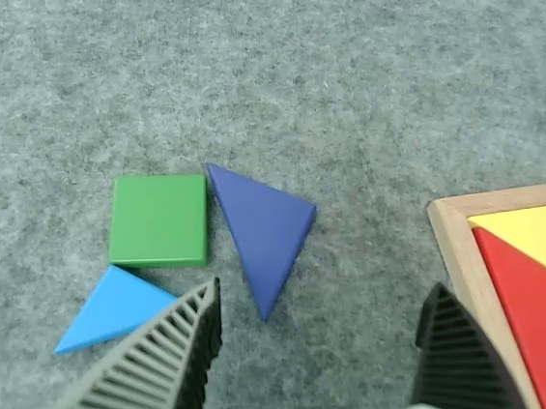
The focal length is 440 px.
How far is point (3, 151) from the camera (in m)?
0.180
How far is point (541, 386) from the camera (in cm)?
14.8
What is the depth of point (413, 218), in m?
0.181
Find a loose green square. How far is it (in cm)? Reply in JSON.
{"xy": [158, 219], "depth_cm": 16.1}
